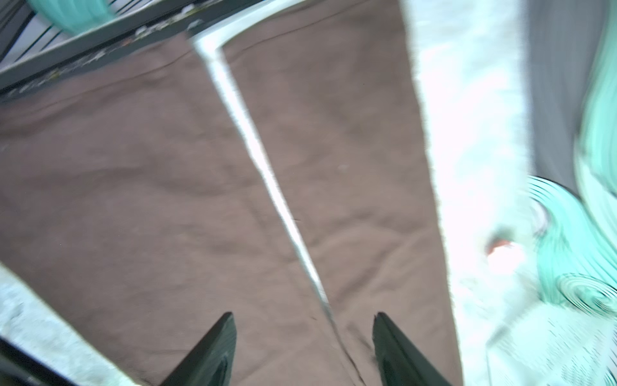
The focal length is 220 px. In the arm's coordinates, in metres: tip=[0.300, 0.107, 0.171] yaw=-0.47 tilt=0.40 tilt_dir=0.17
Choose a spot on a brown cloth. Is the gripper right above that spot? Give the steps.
Brown cloth: at (142, 232)
Where the gripper would land: (255, 211)
Error right in the image ≈ -0.110 m
Error up in the image ≈ -0.009 m
Image right, in the arm's axes = (cos(yaw), sin(yaw)) = (cos(-0.47), sin(-0.47)) = (0.892, -0.453)
Image up, in the arm's axes = (-sin(yaw), cos(yaw)) = (0.453, 0.892)
Move = error right * image right + error up * image up = -0.110 * (0.892, -0.453) + (-0.009) * (0.453, 0.892) = (-0.102, 0.042) m
New position = tip + move = (0.300, 0.107) + (-0.102, 0.042) = (0.198, 0.149) m
Distance to move = sqrt((-0.102)^2 + 0.042^2) = 0.110 m
Lined up (within 0.02 m)? 0.110 >= 0.02, so no
